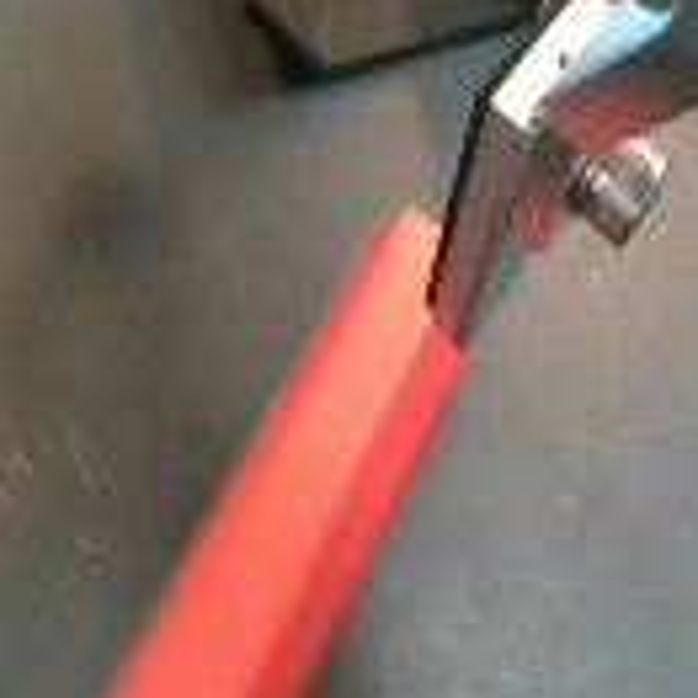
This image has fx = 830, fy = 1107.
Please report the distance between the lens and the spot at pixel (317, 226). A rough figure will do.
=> Approximately 24 centimeters.
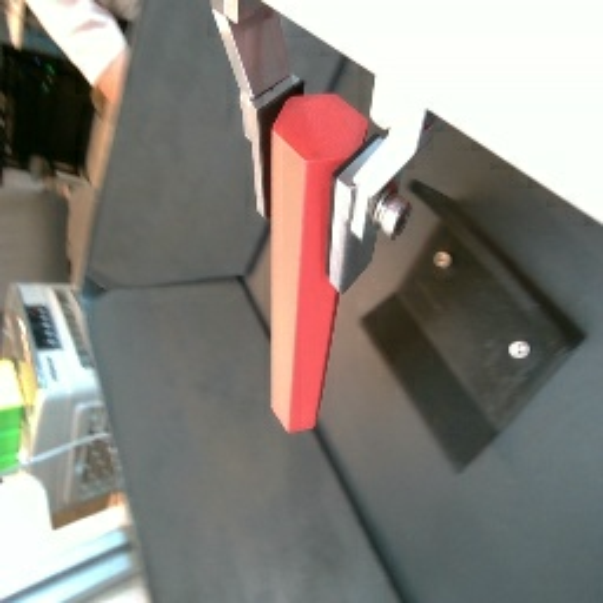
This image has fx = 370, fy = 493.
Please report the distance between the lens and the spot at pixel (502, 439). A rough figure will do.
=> Approximately 28 centimeters.
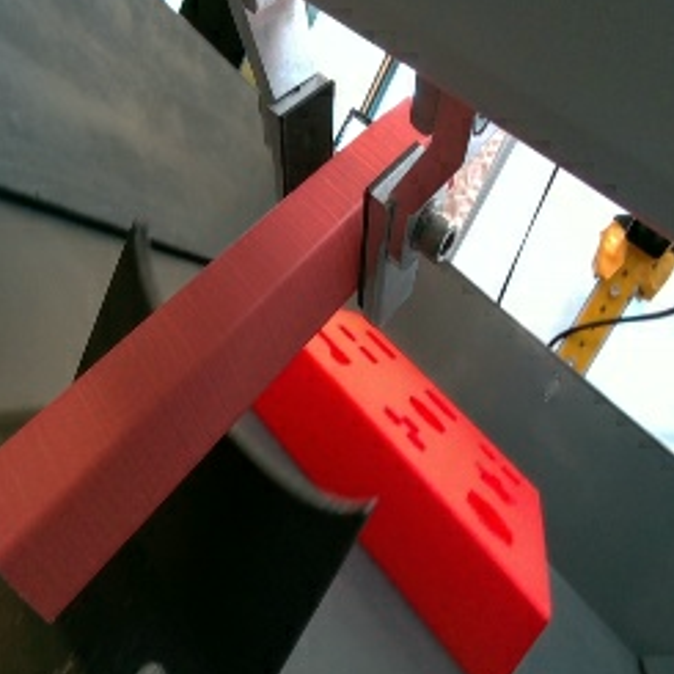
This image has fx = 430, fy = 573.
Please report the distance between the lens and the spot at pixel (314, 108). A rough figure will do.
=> Approximately 14 centimeters.
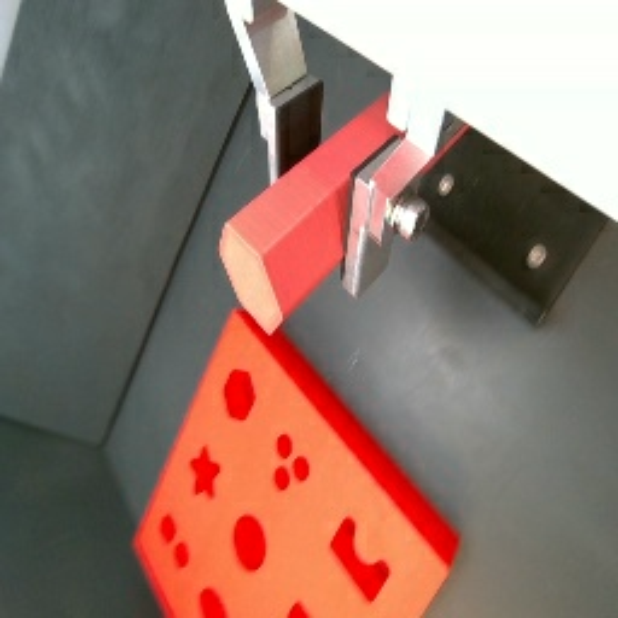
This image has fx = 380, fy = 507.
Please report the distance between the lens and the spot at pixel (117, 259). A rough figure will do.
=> Approximately 44 centimeters.
